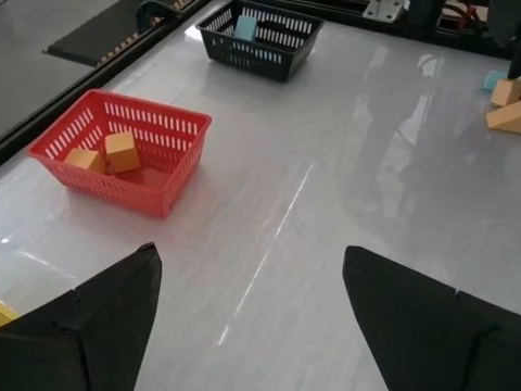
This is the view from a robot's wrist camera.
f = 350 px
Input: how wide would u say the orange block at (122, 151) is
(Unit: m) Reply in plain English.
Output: Approximately 0.031 metres.
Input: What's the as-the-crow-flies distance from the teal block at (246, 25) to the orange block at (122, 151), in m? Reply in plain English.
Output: About 0.304 metres, straight-line.
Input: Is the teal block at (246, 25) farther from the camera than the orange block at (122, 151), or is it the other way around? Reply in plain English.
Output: That's the teal block.
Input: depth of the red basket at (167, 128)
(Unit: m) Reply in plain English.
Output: I'd say 0.381 metres.
